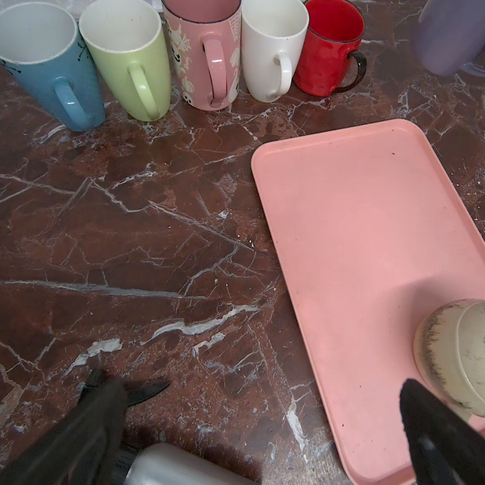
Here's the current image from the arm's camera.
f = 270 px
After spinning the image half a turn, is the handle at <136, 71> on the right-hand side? yes
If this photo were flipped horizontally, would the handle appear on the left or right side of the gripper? right
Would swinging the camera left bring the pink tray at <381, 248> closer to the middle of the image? no
